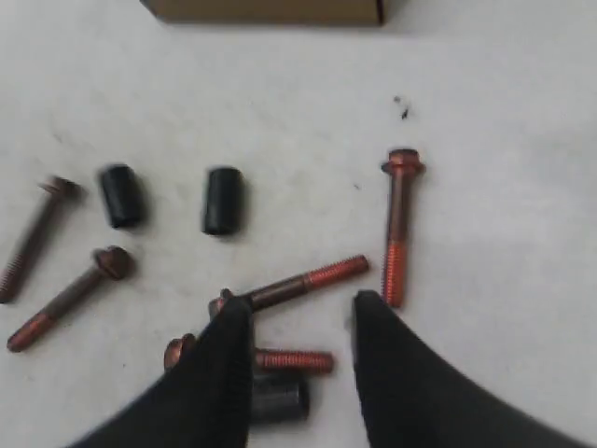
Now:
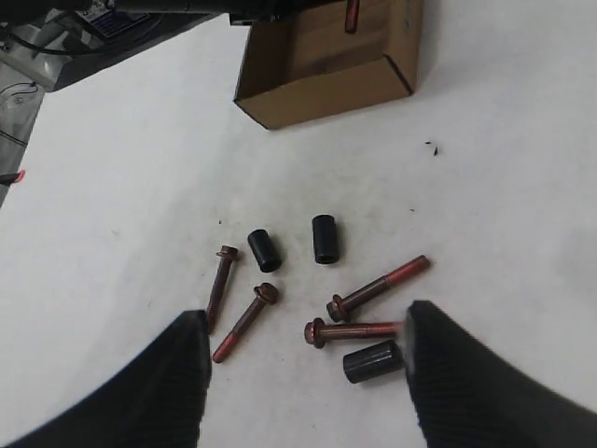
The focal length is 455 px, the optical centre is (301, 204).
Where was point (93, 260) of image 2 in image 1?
out of view
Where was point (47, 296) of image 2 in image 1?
out of view
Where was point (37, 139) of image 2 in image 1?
out of view
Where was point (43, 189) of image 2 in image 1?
out of view
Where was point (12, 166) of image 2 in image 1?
out of view
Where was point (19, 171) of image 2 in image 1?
out of view
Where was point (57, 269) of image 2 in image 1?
out of view
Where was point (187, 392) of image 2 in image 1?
on the gripper
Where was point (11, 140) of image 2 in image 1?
out of view
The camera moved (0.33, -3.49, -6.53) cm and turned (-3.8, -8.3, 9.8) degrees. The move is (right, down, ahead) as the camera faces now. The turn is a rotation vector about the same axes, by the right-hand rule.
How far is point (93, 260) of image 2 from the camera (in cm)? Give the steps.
Same point in image 1: out of view, so can't triangulate
Estimated depth ≈ 50.3 cm
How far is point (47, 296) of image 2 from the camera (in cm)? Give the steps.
Same point in image 1: out of view, so can't triangulate
Estimated depth ≈ 52.6 cm
